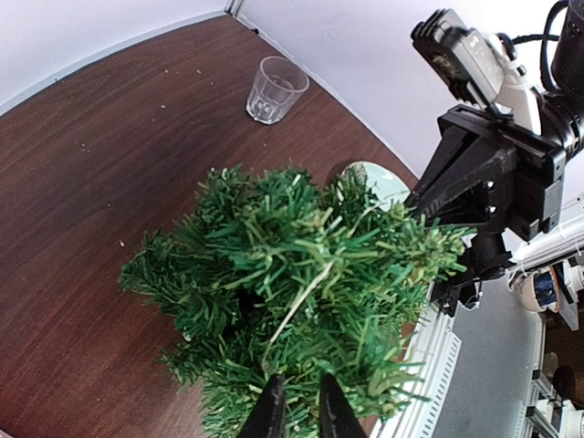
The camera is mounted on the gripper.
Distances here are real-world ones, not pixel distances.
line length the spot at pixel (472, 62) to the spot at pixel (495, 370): 68 centimetres
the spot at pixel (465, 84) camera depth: 13 centimetres
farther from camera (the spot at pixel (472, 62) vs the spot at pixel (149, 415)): the spot at pixel (149, 415)
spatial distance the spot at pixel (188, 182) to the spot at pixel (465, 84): 35 centimetres
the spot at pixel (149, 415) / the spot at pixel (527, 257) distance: 90 centimetres
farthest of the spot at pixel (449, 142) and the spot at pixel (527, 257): the spot at pixel (527, 257)
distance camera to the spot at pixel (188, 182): 39 centimetres
